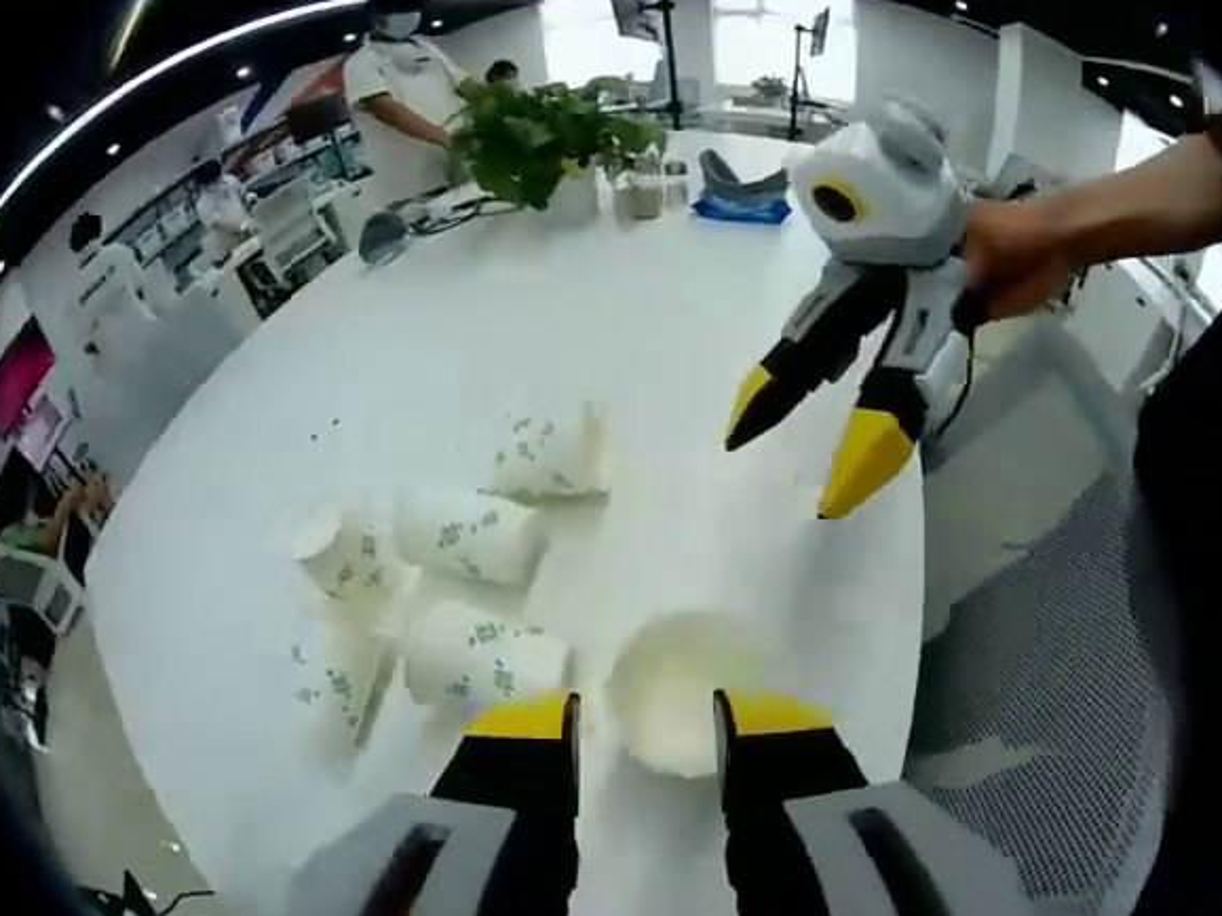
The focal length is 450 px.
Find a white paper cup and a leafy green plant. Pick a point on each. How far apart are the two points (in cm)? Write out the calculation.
White paper cup: at (547, 459), depth ≈ 29.7 cm
Leafy green plant: at (524, 138), depth ≈ 50.9 cm
Offset across the image ≈ 52.0 cm
Depth offset = 50.9 - 29.7 = 21.2 cm
Distance = √(offset across the image² + depth offset²) = √(52.0² + 21.2²) = 56.2 cm
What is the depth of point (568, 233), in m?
0.69
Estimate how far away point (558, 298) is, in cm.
53.1
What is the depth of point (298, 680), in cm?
19.4
